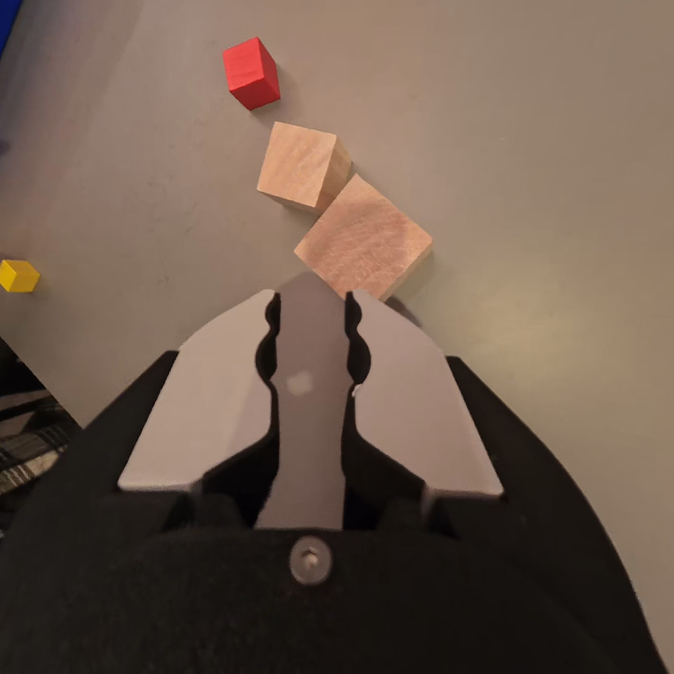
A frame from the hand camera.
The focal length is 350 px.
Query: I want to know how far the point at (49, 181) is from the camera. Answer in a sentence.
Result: It's 11.0 inches away.
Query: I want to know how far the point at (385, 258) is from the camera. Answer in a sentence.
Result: It's 6.7 inches away.
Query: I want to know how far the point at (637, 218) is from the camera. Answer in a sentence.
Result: It's 7.4 inches away.
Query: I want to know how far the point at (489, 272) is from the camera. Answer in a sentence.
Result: It's 8.2 inches away.
